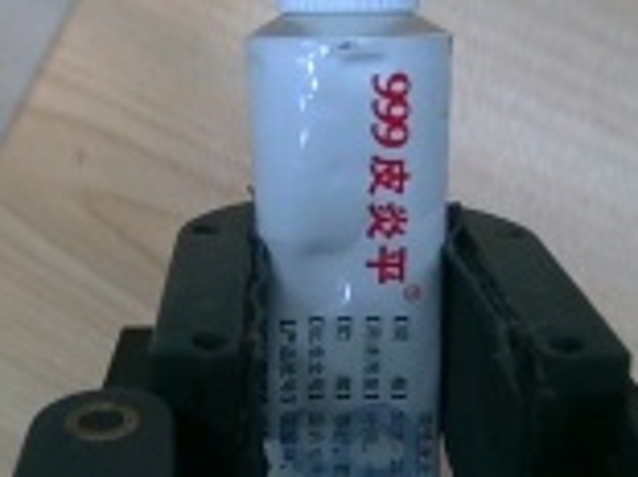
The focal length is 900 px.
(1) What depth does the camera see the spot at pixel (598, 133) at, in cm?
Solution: 16.6 centimeters
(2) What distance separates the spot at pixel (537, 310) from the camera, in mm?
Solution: 82 millimeters
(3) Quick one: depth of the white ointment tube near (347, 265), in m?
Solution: 0.093 meters
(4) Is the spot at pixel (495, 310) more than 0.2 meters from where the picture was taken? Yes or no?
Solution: no
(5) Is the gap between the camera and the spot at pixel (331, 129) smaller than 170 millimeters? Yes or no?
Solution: yes
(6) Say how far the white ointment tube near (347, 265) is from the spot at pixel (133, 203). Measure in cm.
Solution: 8.8 centimeters
